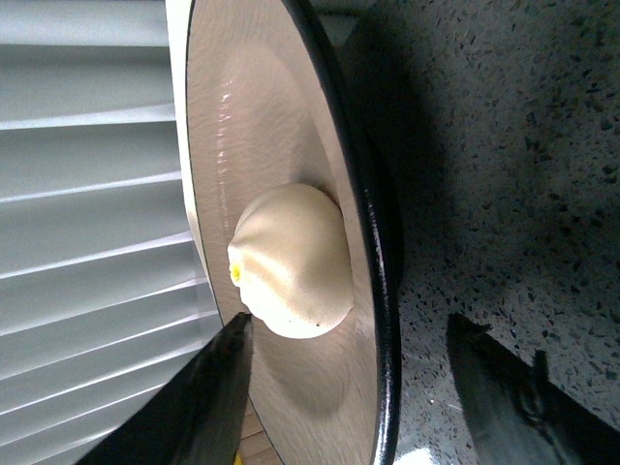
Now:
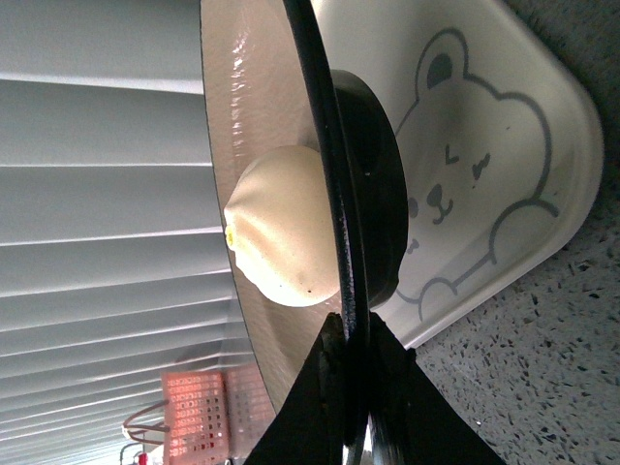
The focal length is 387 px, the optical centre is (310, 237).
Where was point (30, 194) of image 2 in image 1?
[6, 233]
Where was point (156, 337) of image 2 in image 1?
[138, 375]
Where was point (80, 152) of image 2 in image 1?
[42, 183]
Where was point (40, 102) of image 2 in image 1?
[7, 150]
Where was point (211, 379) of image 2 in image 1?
hidden
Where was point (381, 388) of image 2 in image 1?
on the gripper
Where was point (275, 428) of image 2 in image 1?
on the gripper
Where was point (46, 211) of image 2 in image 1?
[20, 246]
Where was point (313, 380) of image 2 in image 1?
on the gripper
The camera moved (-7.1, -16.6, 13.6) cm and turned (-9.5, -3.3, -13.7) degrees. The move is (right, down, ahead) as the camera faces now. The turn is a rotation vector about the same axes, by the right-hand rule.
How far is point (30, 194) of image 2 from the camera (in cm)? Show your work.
Same point in image 1: (6, 233)
Lens distortion: small
Corrected for the turn = (6, 233) rotated by (9.5, 3.3, 13.7) degrees = (49, 101)
Shift in y = 101 - 194 = -93 px
Pixels from centre = 101 - 237 = -136 px
Depth = (focal length * move down - pixels from centre * move ahead) / shift = (387 * (-16.6) - (-136) * 13.6) / (-93) = (-6424.2 - (-1849.6)) / (-93) = -4574.6 / (-93) = 49.2 cm
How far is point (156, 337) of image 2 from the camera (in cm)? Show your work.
Same point in image 1: (138, 375)
Lens distortion: small
Corrected for the turn = (138, 375) rotated by (9.5, 3.3, 13.7) degrees = (151, 266)
Shift in y = 266 - 337 = -71 px
Pixels from centre = 266 - 237 = 29 px
Depth = (focal length * move down - pixels from centre * move ahead) / shift = (387 * (-16.6) - 29 * 13.6) / (-71) = (-6424.2 - 394.4) / (-71) = -6818.6 / (-71) = 96.0 cm
